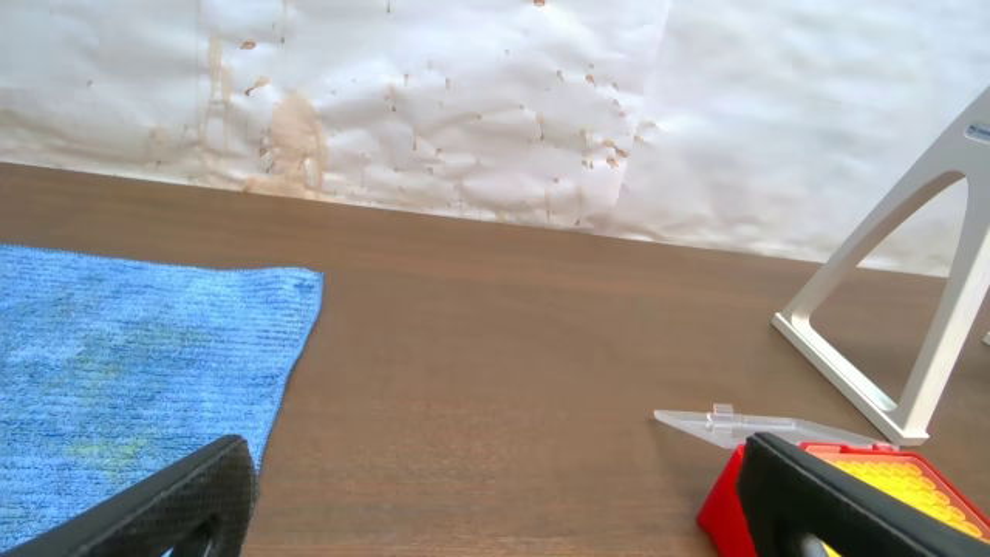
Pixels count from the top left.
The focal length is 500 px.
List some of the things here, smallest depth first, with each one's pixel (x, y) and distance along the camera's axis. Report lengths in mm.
1. blue cloth: [113, 372]; 313 mm
2. white plastic stand: [962, 149]; 367 mm

